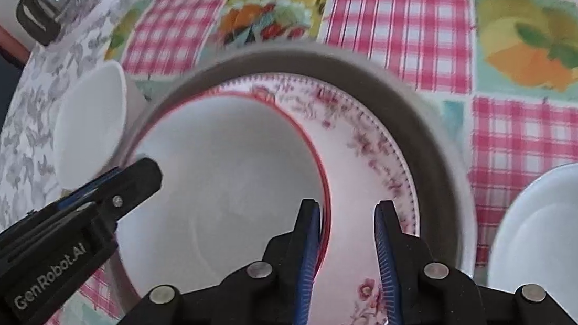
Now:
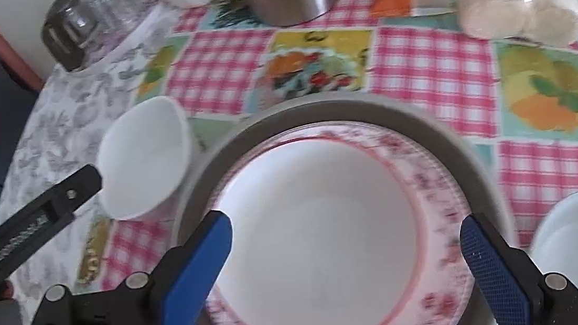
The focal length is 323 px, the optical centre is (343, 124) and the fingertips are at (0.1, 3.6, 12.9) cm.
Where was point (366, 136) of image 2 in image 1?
[300, 90]
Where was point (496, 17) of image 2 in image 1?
out of view
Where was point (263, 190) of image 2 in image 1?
[179, 152]
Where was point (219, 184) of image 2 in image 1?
[134, 145]
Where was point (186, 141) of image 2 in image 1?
[125, 104]
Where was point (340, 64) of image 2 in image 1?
[294, 13]
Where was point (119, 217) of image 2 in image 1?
[71, 187]
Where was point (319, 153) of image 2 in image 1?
[229, 110]
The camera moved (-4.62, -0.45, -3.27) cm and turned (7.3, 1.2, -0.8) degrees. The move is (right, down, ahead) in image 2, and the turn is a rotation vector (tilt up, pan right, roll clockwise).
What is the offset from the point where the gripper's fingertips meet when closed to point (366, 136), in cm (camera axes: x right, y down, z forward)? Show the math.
Same point in image 1: (300, 90)
Lens distortion: small
Corrected for the turn = (300, 90) rotated by (-7.3, -1.2, 0.8) degrees = (294, 131)
Disparity in x = 294 - 366 = -72 px
Pixels from centre = 294 - 343 = -49 px
Depth = (focal length * move right - pixels from centre * move ahead) / disparity = (323 * (-4.62) - (-49) * (-3.27)) / (-72) = (-1492.26 - 160.23) / (-72) = -1652.49 / (-72) = 23.0 cm
Right of the camera = (x - centre x) * depth / focal length = (366 - 343) * 23.0 / 323 = 1.6 cm
Down from the camera = (y - centre y) * depth / focal length = (136 - 124) * 23.0 / 323 = 0.9 cm
From the fingertips = (right, down, depth) - fingertips = (1.6, 0.9, 23.0) - (0.1, 3.6, 12.9) = (1.5, -2.7, 10.1) cm
If I closed now, would that point be between the fingertips? no
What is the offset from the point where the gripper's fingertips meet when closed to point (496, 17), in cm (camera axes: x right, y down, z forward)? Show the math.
Same point in image 1: out of view, so can't triangulate
Depth by eye: about 28.3 cm
Right of the camera: about 15.3 cm
Down from the camera: about -10.7 cm
From the fingertips = (right, down, depth) - fingertips = (15.3, -10.7, 28.3) - (0.1, 3.6, 12.9) = (15.2, -14.3, 15.4) cm
If I closed now, would that point be between the fingertips? no
